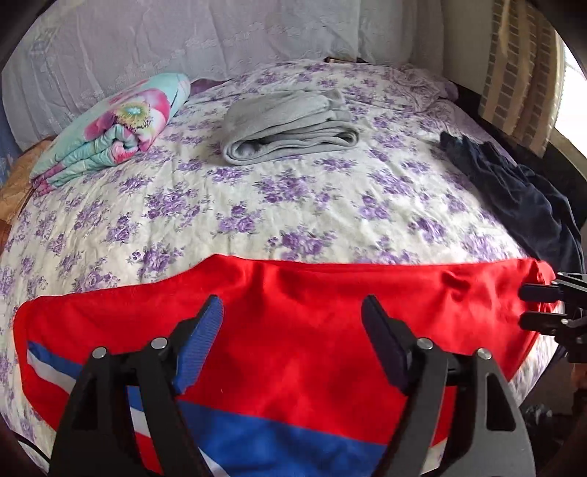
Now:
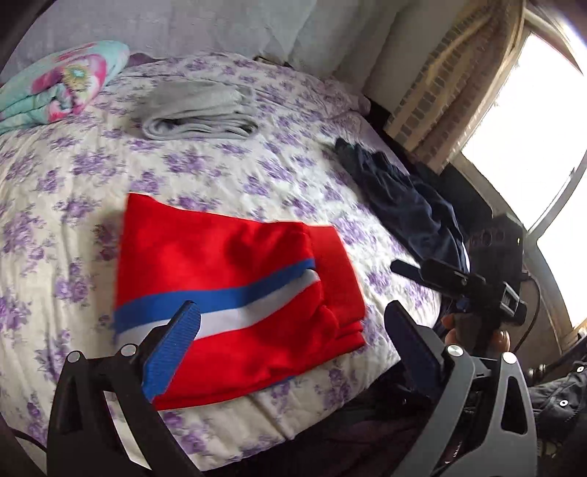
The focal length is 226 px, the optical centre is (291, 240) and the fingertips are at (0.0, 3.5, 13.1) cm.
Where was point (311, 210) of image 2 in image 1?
[439, 231]
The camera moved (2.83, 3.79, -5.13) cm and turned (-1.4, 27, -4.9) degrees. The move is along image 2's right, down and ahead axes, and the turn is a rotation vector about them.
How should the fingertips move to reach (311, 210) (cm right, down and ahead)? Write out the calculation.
Match in image 1: (439, 231)
Lens distortion: large, but it mostly cancels out here
Corrected for the turn = (439, 231) rotated by (1.4, -27, 4.9) degrees = (316, 234)
Disparity in y = 234 − 210 = 24 px
Pixels from centre = 234 − 240 = -6 px
Depth = (focal length × move down − pixels from centre × move ahead) ÷ disparity = (226 × 3.79 − (-6) × (-5.13)) ÷ 24 = (856.54 − 30.78) ÷ 24 = 825.76 ÷ 24 = 34.4 cm
Right of the camera = (x − centre x) × depth ÷ focal length = (311 − 291) × 34.4 ÷ 226 = 3.0 cm
Down from the camera = (y − centre y) × depth ÷ focal length = (210 − 240) × 34.4 ÷ 226 = -4.6 cm
Offset = (right, down, depth) − fingertips = (3.0, -4.6, 34.4) − (0.0, 3.5, 13.1) = (3.0, -8.1, 21.3) cm
Is that point where the fingertips would close? no
